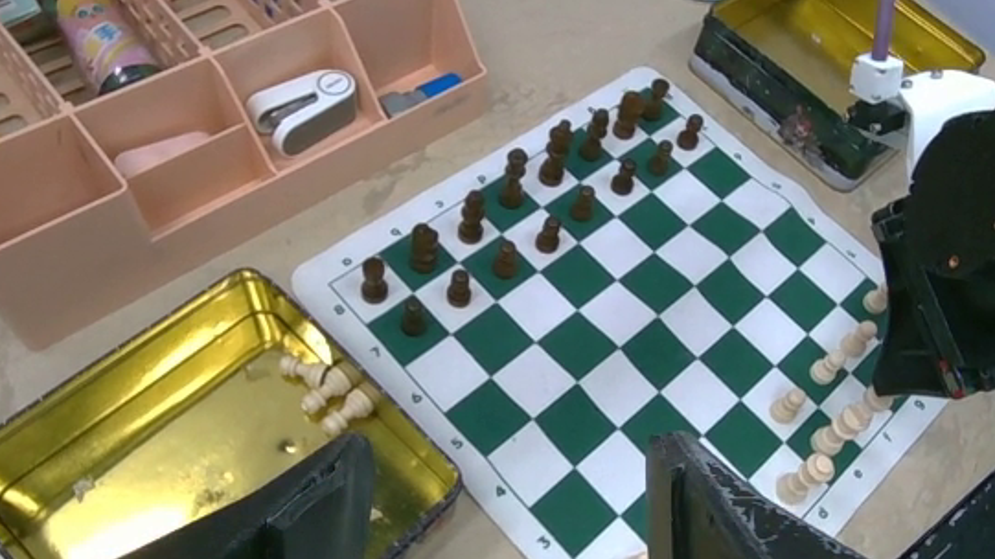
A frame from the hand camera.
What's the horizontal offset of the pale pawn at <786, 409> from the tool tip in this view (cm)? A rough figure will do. right by 15 centimetres
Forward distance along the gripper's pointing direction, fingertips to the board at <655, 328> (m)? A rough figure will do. 0.25 metres
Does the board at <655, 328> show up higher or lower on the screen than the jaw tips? higher
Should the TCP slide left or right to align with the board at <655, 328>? right
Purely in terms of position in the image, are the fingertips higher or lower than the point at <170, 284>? lower
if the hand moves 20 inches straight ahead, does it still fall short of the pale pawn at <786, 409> no
